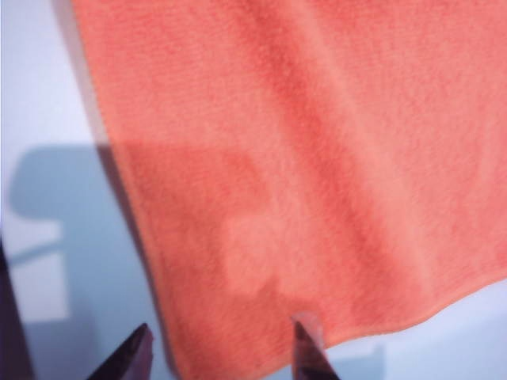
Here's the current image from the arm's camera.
According to the wrist camera, the cloth at (310,152) sits relative to the claw's center line at 2.2 centimetres up.
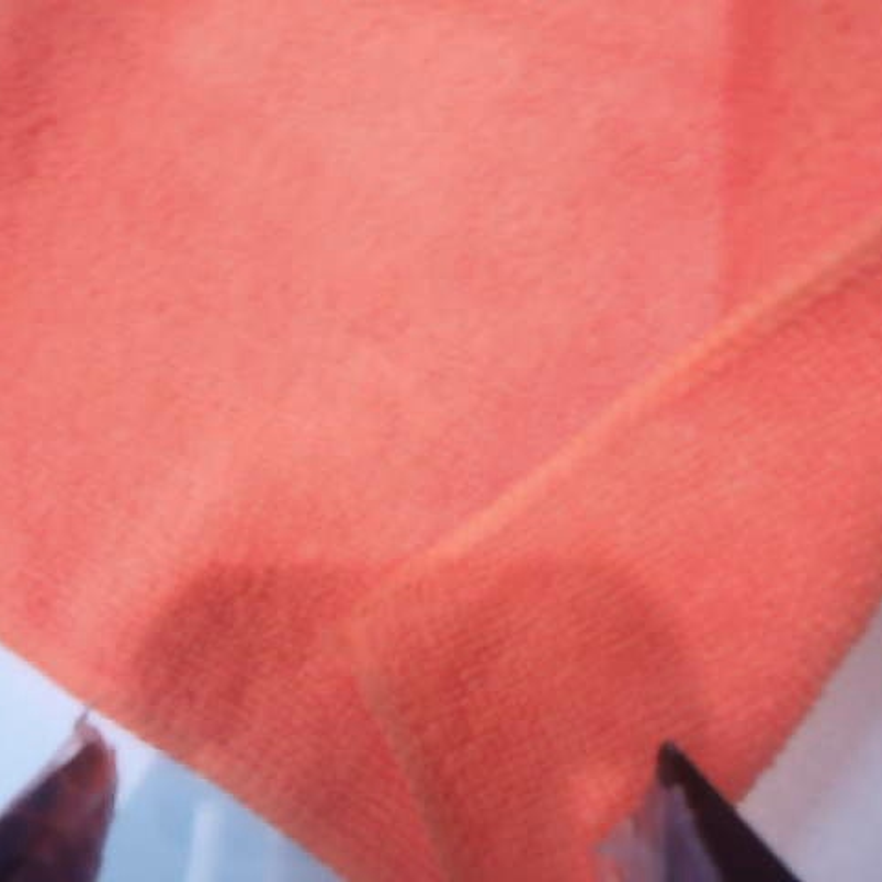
According to the wrist camera, the cloth at (441,405) sits relative to the claw's center line at 1.1 centimetres up.
